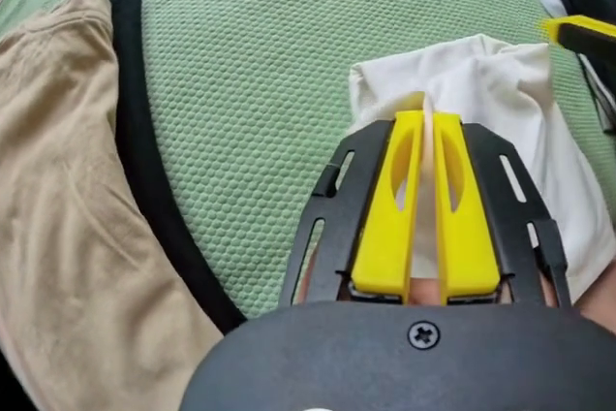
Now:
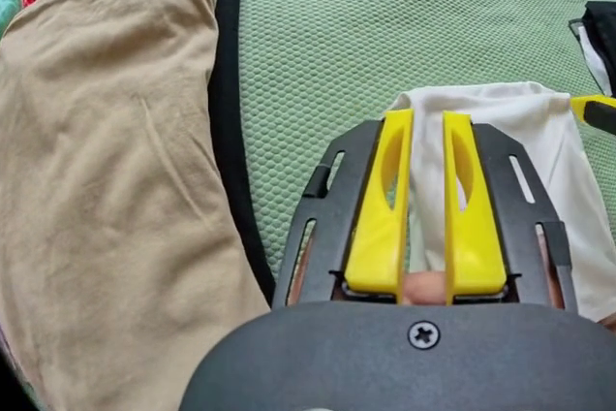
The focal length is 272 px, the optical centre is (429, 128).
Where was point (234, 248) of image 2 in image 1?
[177, 290]
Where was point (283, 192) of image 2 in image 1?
[218, 215]
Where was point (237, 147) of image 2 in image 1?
[160, 181]
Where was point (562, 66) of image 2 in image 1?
[512, 9]
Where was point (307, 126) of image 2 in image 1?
[228, 137]
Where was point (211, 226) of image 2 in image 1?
[149, 273]
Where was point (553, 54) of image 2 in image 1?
out of view
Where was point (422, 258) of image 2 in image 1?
hidden
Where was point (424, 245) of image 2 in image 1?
hidden
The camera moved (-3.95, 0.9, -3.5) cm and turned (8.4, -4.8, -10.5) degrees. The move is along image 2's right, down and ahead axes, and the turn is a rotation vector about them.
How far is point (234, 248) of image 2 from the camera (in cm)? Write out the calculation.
Match in image 1: (177, 290)
Lens distortion: too large to triangulate
Depth by eye ≈ 13.9 cm
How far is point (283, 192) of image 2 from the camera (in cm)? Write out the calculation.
Match in image 1: (218, 215)
Lens distortion: too large to triangulate
Depth by eye ≈ 21.0 cm
